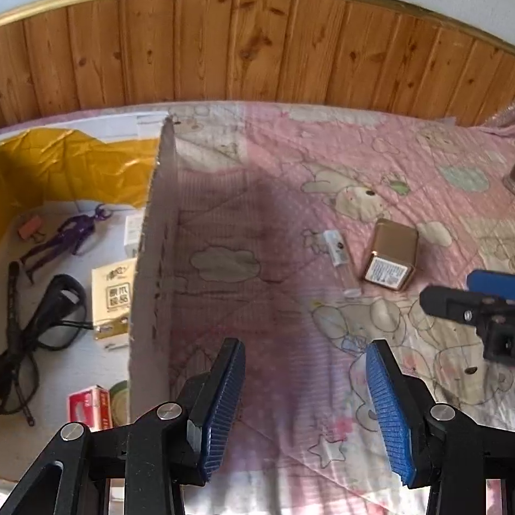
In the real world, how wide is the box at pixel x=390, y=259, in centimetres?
~4.7cm
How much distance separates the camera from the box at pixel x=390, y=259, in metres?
~0.304m
